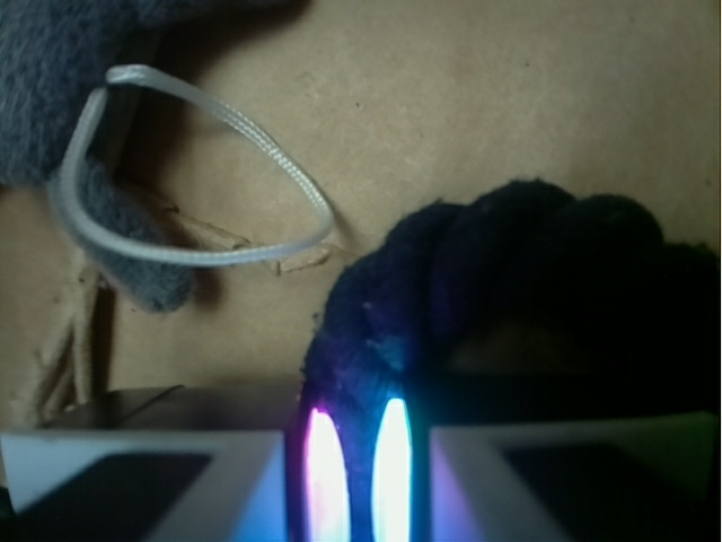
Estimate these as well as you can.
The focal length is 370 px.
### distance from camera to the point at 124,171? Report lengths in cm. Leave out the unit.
7.2

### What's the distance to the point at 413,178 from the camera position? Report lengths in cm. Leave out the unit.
6.1

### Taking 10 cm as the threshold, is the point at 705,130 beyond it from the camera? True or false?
False

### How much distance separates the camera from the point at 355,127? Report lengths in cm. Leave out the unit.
6.2

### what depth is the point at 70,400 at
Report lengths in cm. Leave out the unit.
7.5

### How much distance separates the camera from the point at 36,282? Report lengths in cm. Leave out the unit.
8.1

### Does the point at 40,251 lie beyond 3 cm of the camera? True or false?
True

